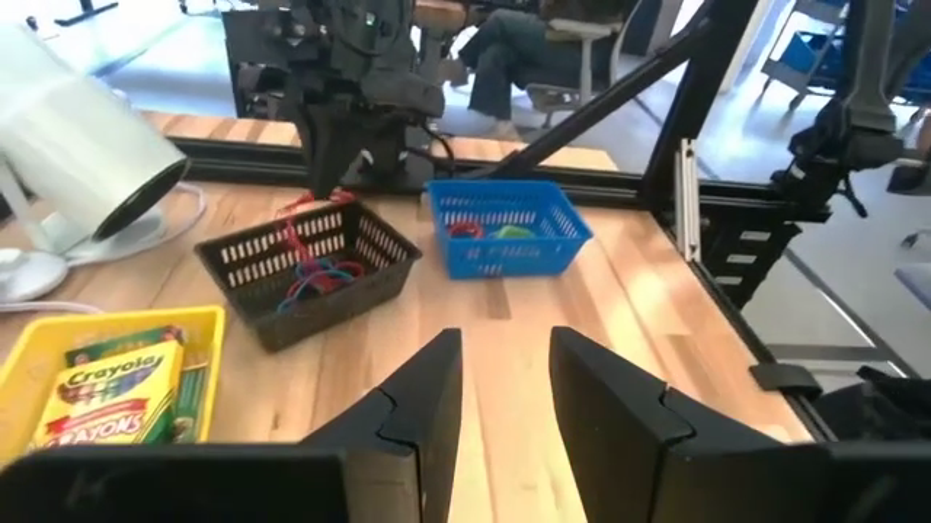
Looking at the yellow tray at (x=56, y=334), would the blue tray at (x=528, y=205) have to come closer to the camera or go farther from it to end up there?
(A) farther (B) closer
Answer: B
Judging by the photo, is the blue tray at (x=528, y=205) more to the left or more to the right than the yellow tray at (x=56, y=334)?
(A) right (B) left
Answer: A
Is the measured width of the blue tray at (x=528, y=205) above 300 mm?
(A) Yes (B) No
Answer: B
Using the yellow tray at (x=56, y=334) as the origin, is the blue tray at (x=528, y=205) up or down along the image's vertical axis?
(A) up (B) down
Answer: A
